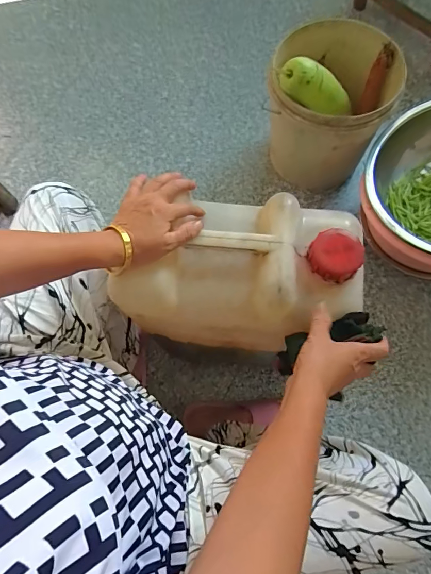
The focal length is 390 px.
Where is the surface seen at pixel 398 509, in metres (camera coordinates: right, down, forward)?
(0.192, 0.234, 0.404)

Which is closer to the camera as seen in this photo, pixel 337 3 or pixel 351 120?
pixel 351 120

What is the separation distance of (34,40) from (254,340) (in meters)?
1.231

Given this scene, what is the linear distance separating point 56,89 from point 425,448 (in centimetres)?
132.1

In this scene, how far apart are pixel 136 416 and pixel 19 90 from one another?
113.0 centimetres

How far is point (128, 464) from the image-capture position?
0.345 meters

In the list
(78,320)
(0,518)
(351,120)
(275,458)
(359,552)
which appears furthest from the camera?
(351,120)

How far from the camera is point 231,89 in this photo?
111.4 centimetres

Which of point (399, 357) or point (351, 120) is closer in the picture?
point (351, 120)

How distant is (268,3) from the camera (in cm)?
122.8

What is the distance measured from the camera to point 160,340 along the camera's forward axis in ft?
2.769

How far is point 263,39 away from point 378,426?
1132mm

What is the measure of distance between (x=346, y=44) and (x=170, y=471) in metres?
0.915

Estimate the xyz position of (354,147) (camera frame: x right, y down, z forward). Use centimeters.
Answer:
(29.2, -29.3, 80.8)

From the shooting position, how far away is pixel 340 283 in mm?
482

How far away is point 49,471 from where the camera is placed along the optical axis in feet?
0.659

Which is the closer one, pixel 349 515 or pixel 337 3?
pixel 349 515

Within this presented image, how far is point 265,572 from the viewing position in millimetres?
256

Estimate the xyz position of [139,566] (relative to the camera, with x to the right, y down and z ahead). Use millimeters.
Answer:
(-64, 234, 323)

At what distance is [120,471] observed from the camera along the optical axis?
331mm

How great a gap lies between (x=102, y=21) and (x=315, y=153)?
87.2cm

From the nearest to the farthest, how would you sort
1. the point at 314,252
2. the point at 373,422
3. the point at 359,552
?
the point at 359,552
the point at 314,252
the point at 373,422

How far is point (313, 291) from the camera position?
0.484 metres
